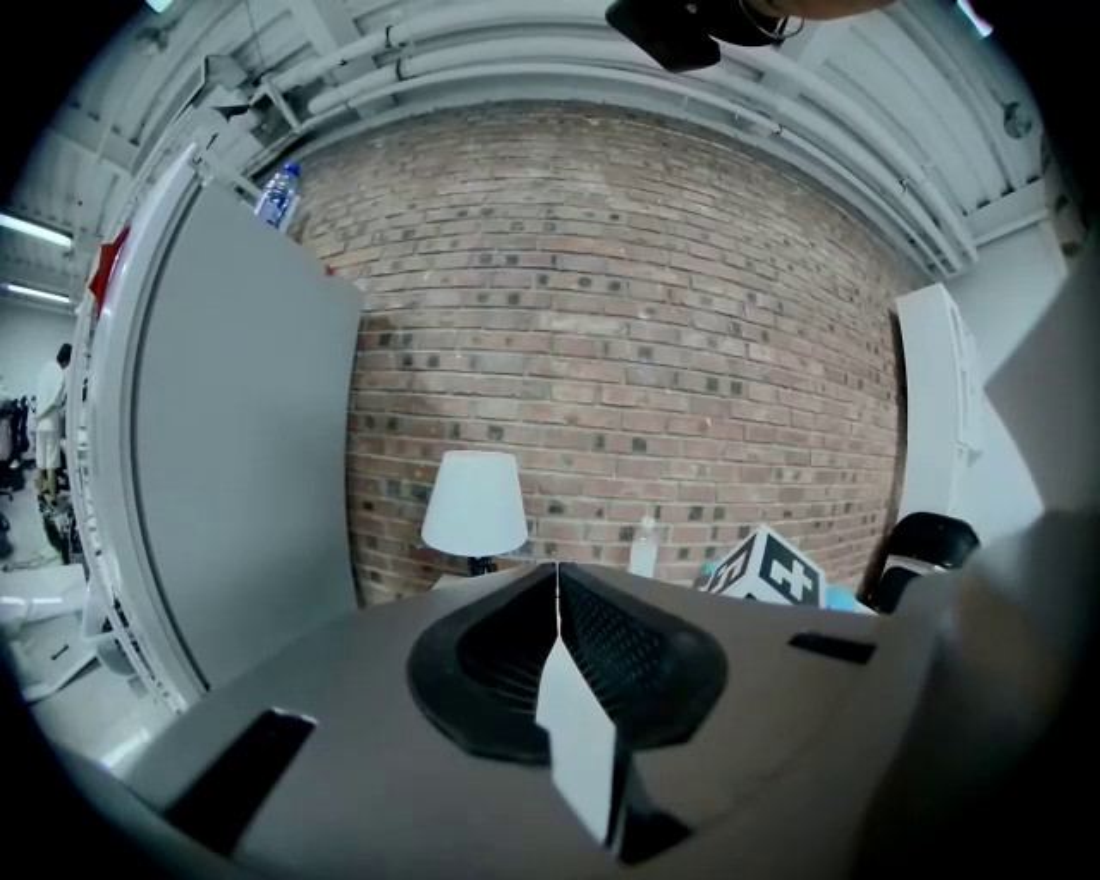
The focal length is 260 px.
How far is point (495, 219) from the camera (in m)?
0.615
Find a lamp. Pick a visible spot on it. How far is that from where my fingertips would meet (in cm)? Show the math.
Where the fingertips would meet: pixel (574, 558), depth ≈ 11.0 cm
Lamp: pixel (475, 518), depth ≈ 43.7 cm
Ahead = object depth - fingertip depth = 43.7 - 11.0 = 32.7 cm
Right of the fingertips ≈ -15.1 cm
Down from the fingertips ≈ 8.8 cm
Straight-line distance = √(ahead² + right² + down²) = √(32.7² + (-15.1)² + 8.8²) = 37.1 cm
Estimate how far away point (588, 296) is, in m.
0.626
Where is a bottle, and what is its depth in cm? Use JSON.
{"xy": [643, 550], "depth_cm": 59.6}
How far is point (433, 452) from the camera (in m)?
0.635
